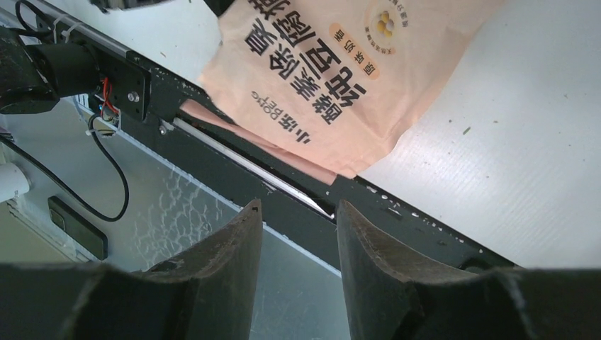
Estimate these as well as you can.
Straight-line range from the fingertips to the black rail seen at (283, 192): 20.7 centimeters.
